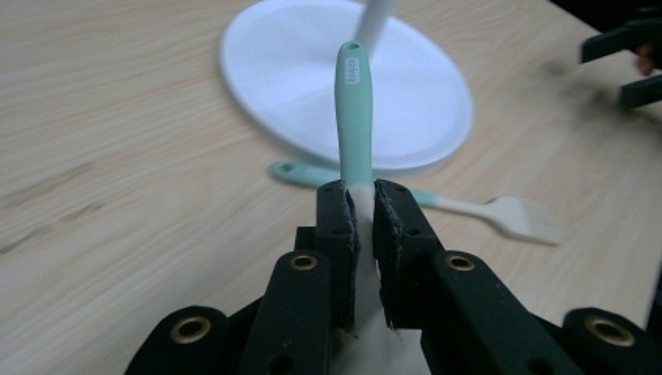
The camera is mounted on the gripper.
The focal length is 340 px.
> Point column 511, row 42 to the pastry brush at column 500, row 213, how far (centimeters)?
About 27.4 cm apart.
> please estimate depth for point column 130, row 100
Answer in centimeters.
It's 21.6 cm away.
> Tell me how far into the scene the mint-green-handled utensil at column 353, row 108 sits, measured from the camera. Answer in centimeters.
I'd say 11.4 cm.
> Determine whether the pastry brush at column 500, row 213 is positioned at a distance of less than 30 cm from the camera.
Yes
